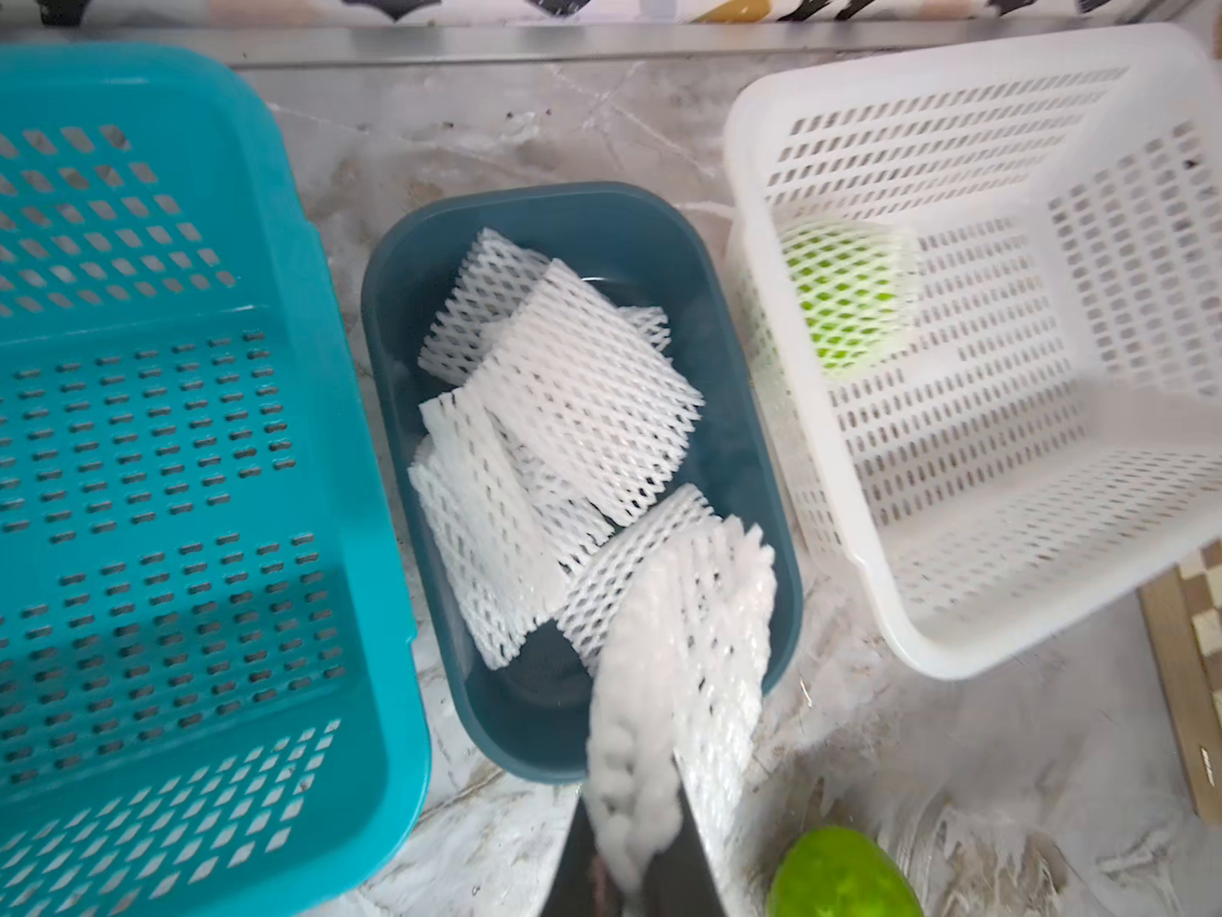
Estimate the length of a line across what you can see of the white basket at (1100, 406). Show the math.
Physical span ≈ 26.7 cm
Edge pixels: (937, 50), (1111, 599)
Apparent span = √((1111 − 937)² + (599 − 50)²) = 576 px
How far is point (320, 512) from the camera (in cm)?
25.6
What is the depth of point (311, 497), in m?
0.256
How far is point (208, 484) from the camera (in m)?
0.248
